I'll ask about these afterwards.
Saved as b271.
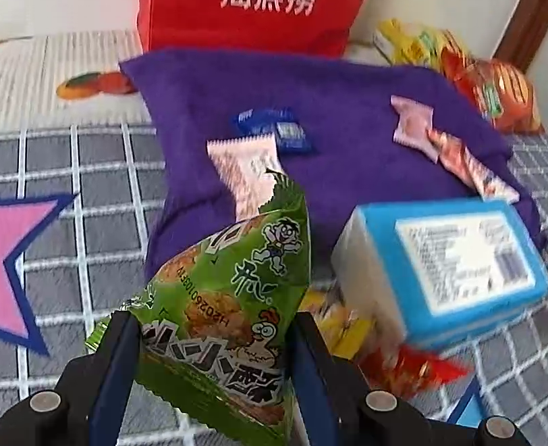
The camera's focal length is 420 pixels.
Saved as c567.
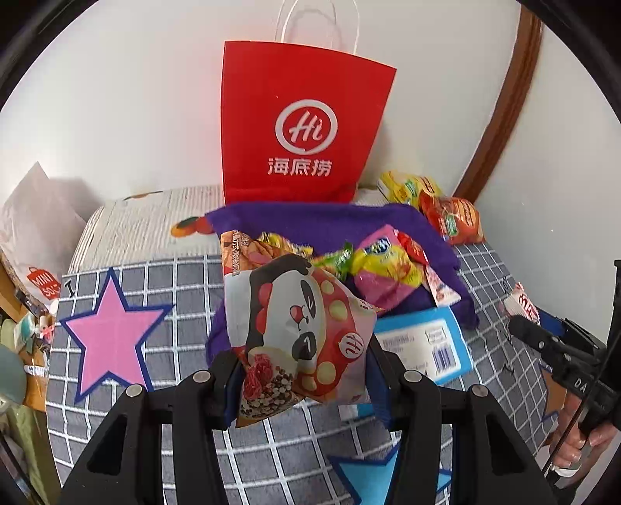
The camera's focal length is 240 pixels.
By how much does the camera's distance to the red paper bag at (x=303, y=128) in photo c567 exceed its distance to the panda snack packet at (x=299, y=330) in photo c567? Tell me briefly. Something like 189mm.
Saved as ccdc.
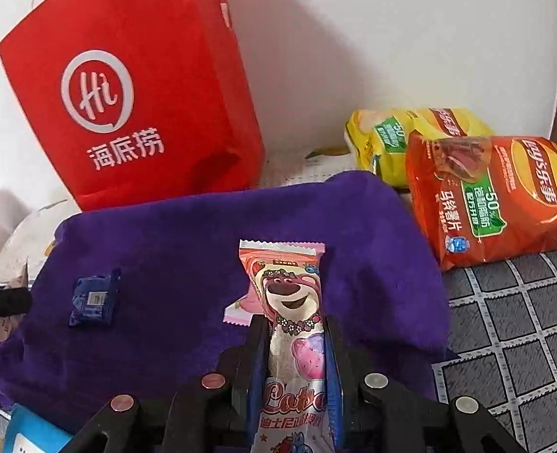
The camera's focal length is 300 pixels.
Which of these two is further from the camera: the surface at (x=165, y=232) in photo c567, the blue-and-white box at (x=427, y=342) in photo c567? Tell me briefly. That would be the surface at (x=165, y=232) in photo c567.
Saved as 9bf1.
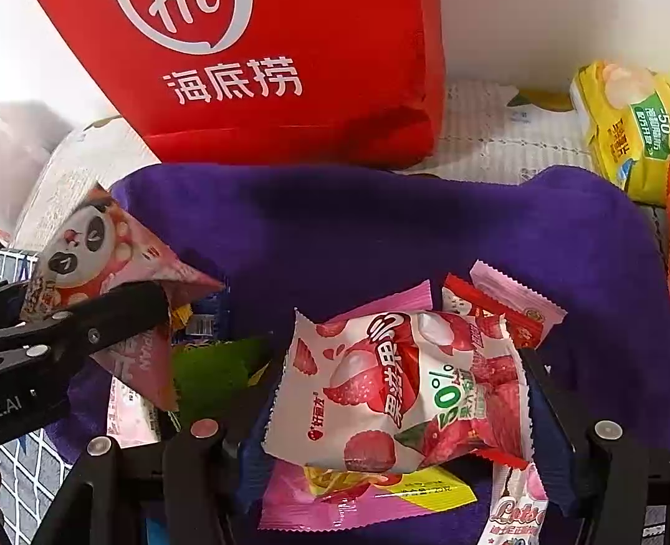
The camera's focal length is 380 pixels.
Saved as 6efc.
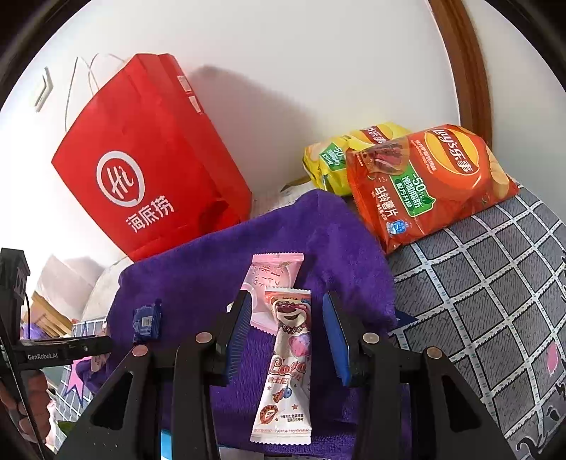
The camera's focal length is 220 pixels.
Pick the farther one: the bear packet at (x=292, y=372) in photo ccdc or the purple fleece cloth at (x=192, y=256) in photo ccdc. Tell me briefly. The purple fleece cloth.
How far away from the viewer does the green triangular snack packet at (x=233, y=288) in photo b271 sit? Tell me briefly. Its depth is about 111mm.
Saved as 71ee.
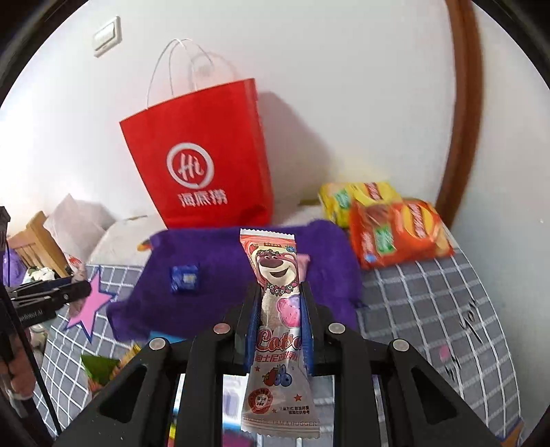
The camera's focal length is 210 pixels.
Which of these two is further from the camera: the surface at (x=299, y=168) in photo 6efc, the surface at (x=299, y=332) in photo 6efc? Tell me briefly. The surface at (x=299, y=168) in photo 6efc, it's more distant.
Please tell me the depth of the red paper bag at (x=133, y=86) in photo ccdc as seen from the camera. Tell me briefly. Depth: 212mm.
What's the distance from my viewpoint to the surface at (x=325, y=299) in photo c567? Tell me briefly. Close to 100mm.
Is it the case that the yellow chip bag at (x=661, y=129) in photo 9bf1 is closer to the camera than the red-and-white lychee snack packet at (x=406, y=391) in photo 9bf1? Nope.
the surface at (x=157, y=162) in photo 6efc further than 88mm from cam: Yep.
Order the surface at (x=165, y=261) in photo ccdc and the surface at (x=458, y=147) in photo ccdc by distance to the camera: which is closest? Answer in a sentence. It looks like the surface at (x=458, y=147) in photo ccdc is nearer.
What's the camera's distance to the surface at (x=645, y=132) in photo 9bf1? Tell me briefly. The camera is 156mm from the surface at (x=645, y=132) in photo 9bf1.
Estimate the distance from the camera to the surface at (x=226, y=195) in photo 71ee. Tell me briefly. 346mm from the camera.
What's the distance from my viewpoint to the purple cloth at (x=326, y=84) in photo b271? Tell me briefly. The depth is 412mm.
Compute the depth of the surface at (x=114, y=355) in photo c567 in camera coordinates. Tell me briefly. It's about 198mm away.
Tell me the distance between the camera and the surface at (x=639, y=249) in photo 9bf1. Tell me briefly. Its depth is about 143mm.
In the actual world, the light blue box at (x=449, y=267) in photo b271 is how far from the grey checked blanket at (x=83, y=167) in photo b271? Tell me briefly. About 264mm, straight-line.
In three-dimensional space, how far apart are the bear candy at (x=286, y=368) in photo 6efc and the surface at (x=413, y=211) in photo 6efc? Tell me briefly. That's roughly 152mm.
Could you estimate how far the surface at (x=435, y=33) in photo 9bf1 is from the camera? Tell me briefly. Looks like 189mm.
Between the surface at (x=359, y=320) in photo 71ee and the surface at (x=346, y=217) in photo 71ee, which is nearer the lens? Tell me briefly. The surface at (x=359, y=320) in photo 71ee is closest.
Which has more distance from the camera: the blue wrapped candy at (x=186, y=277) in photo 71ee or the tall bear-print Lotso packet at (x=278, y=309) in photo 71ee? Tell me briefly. The more distant is the blue wrapped candy.
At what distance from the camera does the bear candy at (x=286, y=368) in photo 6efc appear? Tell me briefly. Looks like 112mm.
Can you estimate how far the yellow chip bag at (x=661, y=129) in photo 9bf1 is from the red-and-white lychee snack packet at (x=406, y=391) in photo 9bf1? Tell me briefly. About 213mm, straight-line.
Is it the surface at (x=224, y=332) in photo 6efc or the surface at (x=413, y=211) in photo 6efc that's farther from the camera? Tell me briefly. the surface at (x=413, y=211) in photo 6efc
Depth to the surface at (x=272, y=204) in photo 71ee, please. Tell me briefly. Close to 443mm.
